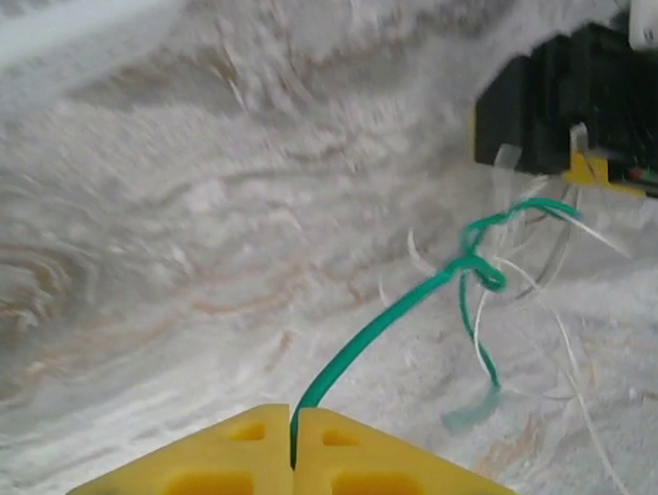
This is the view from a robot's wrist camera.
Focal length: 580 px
Input: Estimate the distance between the camera and pixel column 478, row 452.
Output: I'd say 307 millimetres.
Input: depth from camera for pixel column 475, row 65
Output: Somewhere near 399 millimetres.
Input: By how much does the camera's distance to pixel column 273, row 203 exceed its distance to pixel column 109, row 349?
Output: Something like 51 millimetres.
Input: What's the spatial distance between pixel column 109, row 349 and pixel column 475, row 65?
Output: Around 297 millimetres, point to point.
Input: When you look at this picture and think about how far things are from the camera, which would you say is nearer, pixel column 297, row 82 or pixel column 587, row 25?
Output: Pixel column 587, row 25 is closest.
Input: Pixel column 186, row 64 — depth?
Output: It's 336 millimetres away.
